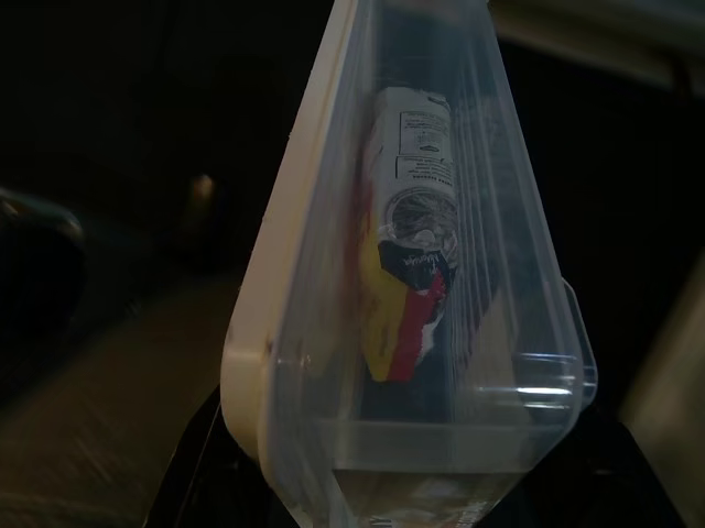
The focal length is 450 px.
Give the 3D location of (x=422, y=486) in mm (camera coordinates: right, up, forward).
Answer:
(13, -41, 79)

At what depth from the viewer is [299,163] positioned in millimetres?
89

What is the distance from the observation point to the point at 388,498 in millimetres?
84

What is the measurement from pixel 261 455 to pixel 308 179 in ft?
0.160

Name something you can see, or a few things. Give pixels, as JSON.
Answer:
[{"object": "clear plastic container", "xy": [408, 265]}]

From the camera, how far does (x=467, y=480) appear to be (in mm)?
75

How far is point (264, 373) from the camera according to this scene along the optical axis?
0.060 metres

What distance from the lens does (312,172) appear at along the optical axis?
0.283 feet

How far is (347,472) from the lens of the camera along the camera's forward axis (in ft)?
0.244

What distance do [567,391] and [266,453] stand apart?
4.6cm

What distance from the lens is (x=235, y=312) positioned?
64 millimetres

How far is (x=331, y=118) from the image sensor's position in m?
0.100

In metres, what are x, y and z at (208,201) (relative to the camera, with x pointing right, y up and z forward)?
(-0.205, 0.080, 0.634)

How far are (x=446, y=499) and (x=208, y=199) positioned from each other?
0.605 meters
